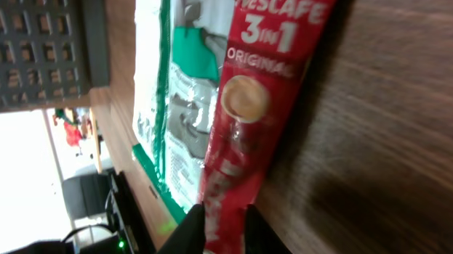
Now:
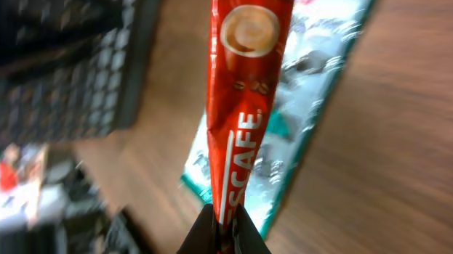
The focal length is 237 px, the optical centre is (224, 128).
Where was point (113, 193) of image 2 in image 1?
[114, 154]
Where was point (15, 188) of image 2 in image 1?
[80, 142]
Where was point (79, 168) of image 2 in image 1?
hidden
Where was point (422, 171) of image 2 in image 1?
out of view
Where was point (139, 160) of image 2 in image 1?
[119, 120]
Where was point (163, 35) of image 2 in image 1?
out of view
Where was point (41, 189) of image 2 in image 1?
[99, 142]
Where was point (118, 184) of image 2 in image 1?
[114, 146]
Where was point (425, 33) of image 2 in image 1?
out of view
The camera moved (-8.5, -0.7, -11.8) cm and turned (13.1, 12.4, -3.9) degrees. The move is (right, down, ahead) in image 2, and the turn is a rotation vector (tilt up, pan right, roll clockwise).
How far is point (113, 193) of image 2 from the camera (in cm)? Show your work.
In image 1: (114, 154)
Lens distortion: small
With the camera's turn undone = (114, 154) rotated by (-13.1, -12.4, 3.9) degrees = (31, 208)
Shift in x = 31 - 113 = -82 px
Pixels from centre = 31 - 224 = -193 px
Depth = (focal length * move right - pixels from centre * move ahead) / shift = (237 * (-8.5) - (-193) * (-11.8)) / (-82) = (-2014.5 - 2277.4) / (-82) = -4291.9 / (-82) = 52.3 cm
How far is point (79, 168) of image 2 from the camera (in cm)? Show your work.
In image 1: hidden, so can't triangulate
Depth: about 210.5 cm
